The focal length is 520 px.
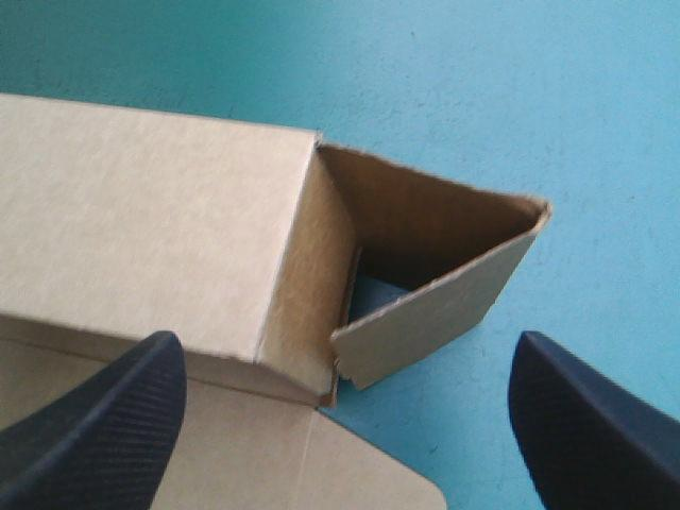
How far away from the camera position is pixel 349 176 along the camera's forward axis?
252mm

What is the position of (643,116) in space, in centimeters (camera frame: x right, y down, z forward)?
(23.4, -8.8, 40.7)

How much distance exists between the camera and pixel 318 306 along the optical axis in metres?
0.275

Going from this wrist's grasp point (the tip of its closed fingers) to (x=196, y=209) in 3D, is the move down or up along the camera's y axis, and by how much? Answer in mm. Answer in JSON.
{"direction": "up", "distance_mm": 41}

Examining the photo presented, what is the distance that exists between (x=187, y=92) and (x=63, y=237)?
26.8cm

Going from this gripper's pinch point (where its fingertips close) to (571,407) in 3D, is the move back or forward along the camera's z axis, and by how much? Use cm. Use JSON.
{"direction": "back", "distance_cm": 2.9}

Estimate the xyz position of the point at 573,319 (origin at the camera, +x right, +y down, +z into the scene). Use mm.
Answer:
(162, 62, 367)

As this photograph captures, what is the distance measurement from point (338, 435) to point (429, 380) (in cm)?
7.3

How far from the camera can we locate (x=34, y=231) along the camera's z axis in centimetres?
22.5

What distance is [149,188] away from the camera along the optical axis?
22.6cm

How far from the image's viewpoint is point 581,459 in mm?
90

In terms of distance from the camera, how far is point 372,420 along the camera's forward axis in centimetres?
36.1

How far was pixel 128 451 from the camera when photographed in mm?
94

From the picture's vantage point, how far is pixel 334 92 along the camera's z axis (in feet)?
1.461

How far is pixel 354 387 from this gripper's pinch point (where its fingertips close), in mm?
258

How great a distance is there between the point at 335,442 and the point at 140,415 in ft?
0.932

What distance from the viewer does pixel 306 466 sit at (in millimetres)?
356

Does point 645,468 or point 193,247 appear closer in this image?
point 645,468

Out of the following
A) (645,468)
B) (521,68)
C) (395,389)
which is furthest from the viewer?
(521,68)

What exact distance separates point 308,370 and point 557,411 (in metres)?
0.188

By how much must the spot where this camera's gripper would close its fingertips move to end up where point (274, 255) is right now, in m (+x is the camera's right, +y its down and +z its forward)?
(-0.027, -0.022, 0.088)

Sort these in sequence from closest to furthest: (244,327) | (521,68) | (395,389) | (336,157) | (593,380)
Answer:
(593,380) < (244,327) < (336,157) < (395,389) < (521,68)

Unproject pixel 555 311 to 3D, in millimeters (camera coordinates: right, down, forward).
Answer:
(151, 57, 370)

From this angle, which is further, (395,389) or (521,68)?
(521,68)

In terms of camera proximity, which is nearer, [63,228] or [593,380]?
[593,380]

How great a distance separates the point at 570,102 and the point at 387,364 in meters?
0.259

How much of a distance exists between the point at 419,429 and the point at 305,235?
7.60 inches
